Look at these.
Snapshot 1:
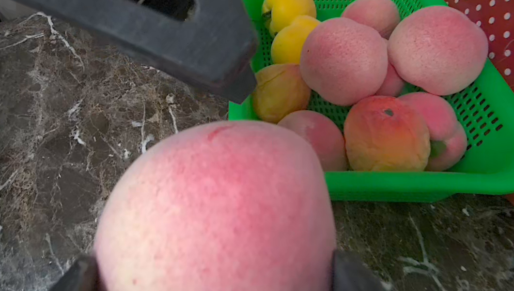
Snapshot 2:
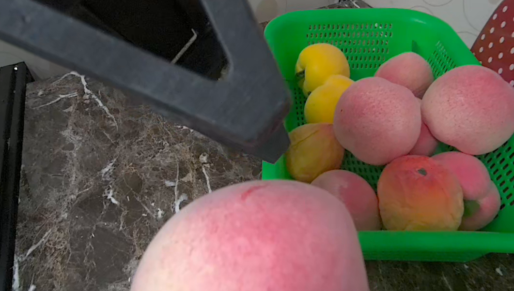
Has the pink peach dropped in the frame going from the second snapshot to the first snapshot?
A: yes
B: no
B
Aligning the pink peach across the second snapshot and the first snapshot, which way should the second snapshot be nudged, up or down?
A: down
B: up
B
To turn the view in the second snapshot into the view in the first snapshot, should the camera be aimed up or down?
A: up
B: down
B
